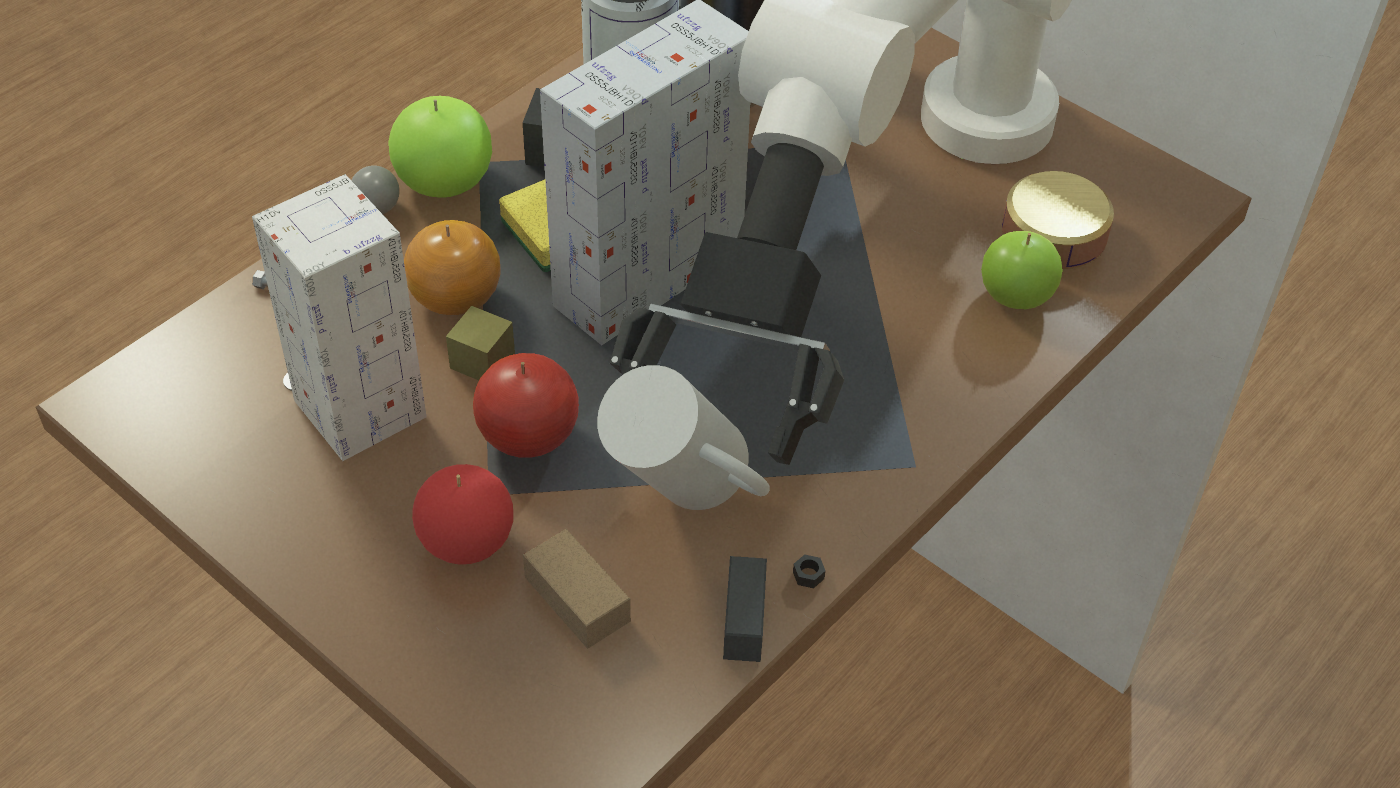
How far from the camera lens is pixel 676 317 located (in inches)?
48.38

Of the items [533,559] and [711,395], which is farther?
[711,395]

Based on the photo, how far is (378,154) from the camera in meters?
2.854

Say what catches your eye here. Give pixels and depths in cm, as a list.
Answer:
- can (1061, 214): 142.1 cm
- mug (675, 439): 114.7 cm

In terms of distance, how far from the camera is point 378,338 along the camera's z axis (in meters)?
1.228

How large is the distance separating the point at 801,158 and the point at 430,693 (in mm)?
434

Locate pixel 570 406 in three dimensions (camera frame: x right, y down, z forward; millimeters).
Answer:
(-91, 9, 1262)

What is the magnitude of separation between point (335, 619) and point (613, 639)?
0.611 feet

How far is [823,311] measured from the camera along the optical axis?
1395 mm

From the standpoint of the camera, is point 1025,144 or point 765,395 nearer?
point 765,395

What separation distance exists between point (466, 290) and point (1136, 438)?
88.7cm

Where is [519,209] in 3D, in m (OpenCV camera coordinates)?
(-0.143, -0.146, 1.426)

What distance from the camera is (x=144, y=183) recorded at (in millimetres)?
2799

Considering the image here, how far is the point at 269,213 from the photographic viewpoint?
118.4 cm

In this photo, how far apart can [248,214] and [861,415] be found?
5.485ft

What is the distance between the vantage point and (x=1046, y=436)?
204.2cm

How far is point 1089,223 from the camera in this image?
1.415 meters

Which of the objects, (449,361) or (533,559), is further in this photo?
(449,361)
